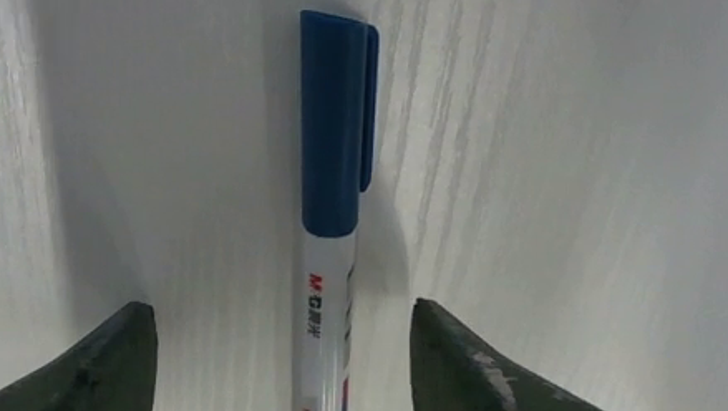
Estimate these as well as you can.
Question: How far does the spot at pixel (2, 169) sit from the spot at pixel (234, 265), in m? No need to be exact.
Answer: 0.05 m.

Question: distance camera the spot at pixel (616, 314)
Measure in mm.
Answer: 168 mm.

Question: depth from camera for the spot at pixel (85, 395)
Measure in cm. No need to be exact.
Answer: 9 cm.

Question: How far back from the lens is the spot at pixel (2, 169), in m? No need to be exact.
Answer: 0.13 m.

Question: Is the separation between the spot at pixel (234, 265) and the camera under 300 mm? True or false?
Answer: True.

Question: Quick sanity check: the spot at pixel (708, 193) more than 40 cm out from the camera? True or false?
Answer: False.

